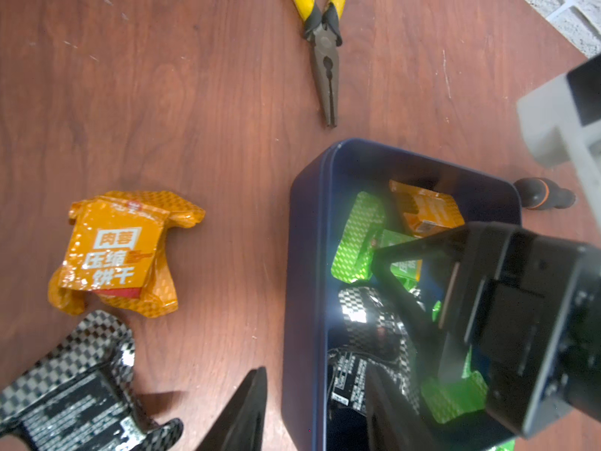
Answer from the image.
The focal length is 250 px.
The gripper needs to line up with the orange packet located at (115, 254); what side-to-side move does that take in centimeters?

Left by 9.8 cm.

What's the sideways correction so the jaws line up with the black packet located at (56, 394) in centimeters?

Left by 12.1 cm.

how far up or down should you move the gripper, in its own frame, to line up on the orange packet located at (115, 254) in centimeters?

Up by 2.4 cm.

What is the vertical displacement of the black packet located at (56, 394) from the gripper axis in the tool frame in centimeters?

Down by 2.7 cm.

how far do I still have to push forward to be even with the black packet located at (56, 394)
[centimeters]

0.9 cm.

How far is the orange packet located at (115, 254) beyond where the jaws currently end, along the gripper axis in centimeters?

4.1 cm.

